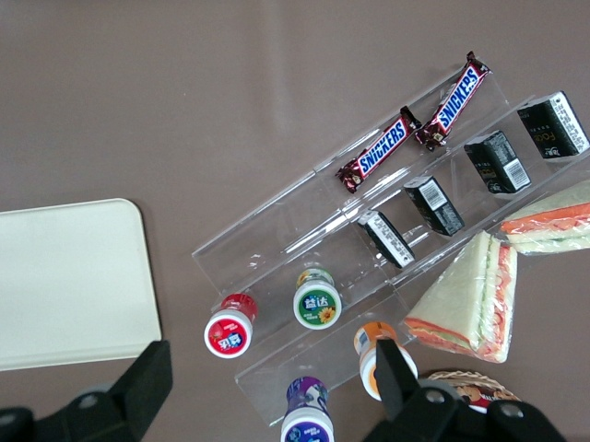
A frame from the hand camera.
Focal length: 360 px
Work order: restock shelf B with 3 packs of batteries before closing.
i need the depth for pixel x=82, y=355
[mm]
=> Roughly 597 mm
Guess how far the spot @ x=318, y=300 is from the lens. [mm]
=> Roughly 407 mm
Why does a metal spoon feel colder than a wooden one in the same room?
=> Metal conducts heat away from your hand faster than wood does.
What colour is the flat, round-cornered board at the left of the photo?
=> Off-white
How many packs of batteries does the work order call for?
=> The work order calls for 3 packs of batteries.
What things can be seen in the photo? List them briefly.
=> Wrapped bars, small black boxes, small bottles, wrapped sandwiches, a clear tiered stand, a pale board, black gripper parts
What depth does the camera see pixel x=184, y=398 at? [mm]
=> Roughly 600 mm
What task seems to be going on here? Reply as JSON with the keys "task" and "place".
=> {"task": "picking up or arranging food items", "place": "clear tiered display stand"}
